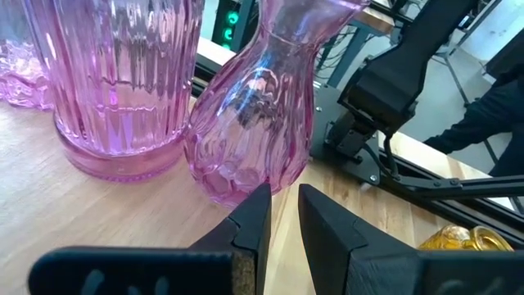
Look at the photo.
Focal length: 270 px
What distance along the pointing axis separates the jaws from the slim pink vase at (x=22, y=74)?
Still 0.04 m.

What lateral offset separates the slim pink vase at (x=22, y=74) from the gripper's fingertips?
Estimate: 0.13 m left.

Would the gripper have to move left or right to meet the ribbed pink vase at (x=250, y=126)?
Easy: left.

